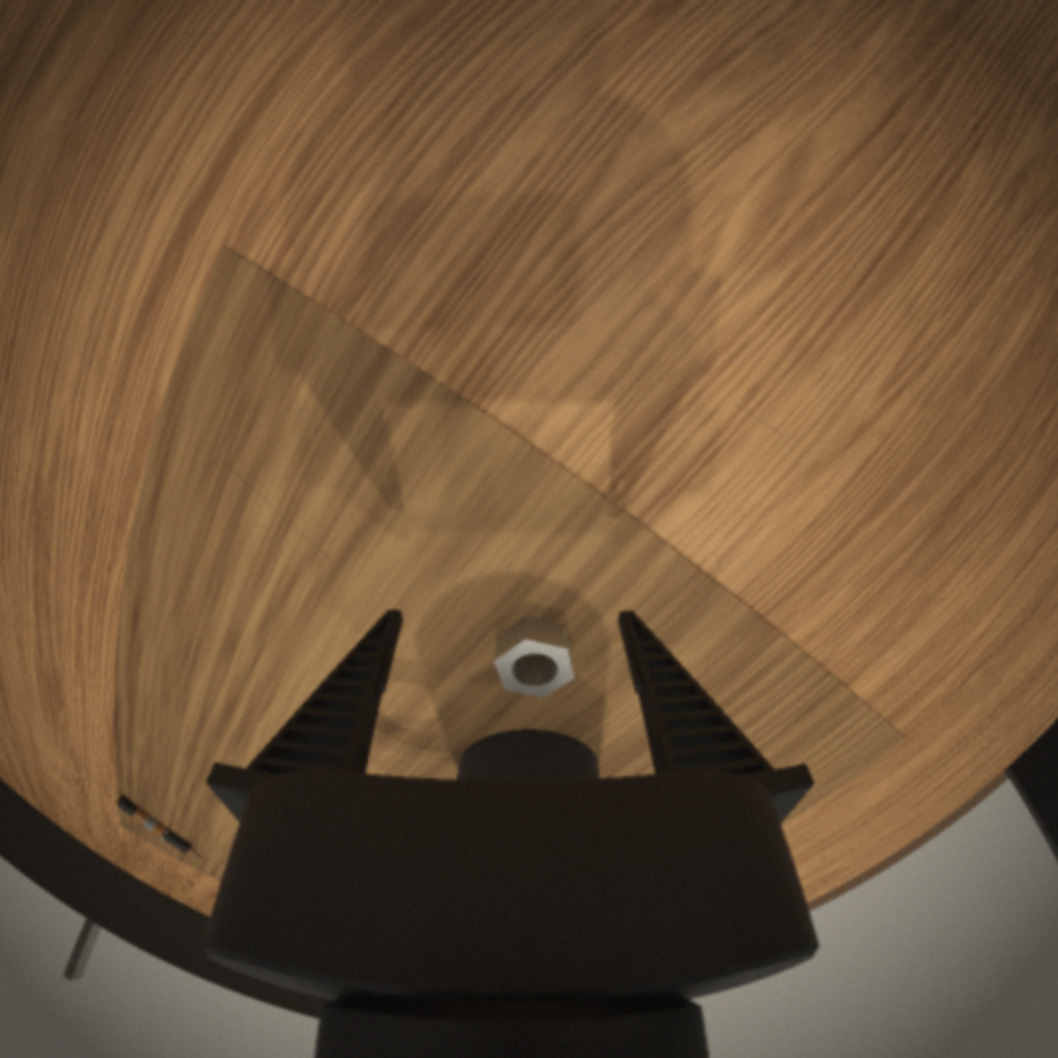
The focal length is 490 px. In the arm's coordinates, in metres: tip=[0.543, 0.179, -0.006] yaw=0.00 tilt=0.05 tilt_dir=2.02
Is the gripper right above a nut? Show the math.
Nut: pixel (533, 671)
Where the gripper would land: (512, 569)
Error right in the picture ≈ 0.009 m
Error up in the picture ≈ -0.042 m
Picture right, in the arm's axes = (cos(yaw), sin(yaw)) = (cos(0.00), sin(0.00)) = (1.000, 0.000)
Picture up, in the arm's axes = (-sin(yaw), cos(yaw)) = (0.000, 1.000)
Move = error right * picture right + error up * picture up = 0.009 * (1.000, 0.000) + (-0.042) * (0.000, 1.000) = (0.009, -0.042) m
New position = tip + move = (0.543, 0.179) + (0.009, -0.042) = (0.552, 0.137) m
Distance to move = sqrt(0.009^2 + (-0.042)^2) = 0.043 m
Lined up (within 0.02 m)? 0.043 >= 0.02, so no
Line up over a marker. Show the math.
Marker: pixel (155, 825)
Where the gripper would land: (512, 569)
Error right in the picture ≈ -0.309 m
Error up in the picture ≈ -0.280 m
Picture right, in the arm's axes = (cos(yaw), sin(yaw)) = (cos(0.00), sin(0.00)) = (1.000, 0.000)
Picture up, in the arm's axes = (-sin(yaw), cos(yaw)) = (0.000, 1.000)
Move = error right * picture right + error up * picture up = -0.309 * (1.000, 0.000) + (-0.280) * (0.000, 1.000) = (-0.309, -0.280) m
New position = tip + move = (0.543, 0.179) + (-0.309, -0.280) = (0.234, -0.101) m
Distance to move = sqrt((-0.309)^2 + (-0.280)^2) = 0.417 m
Lined up before moving (within 0.02 m)? 0.417 >= 0.02, so no
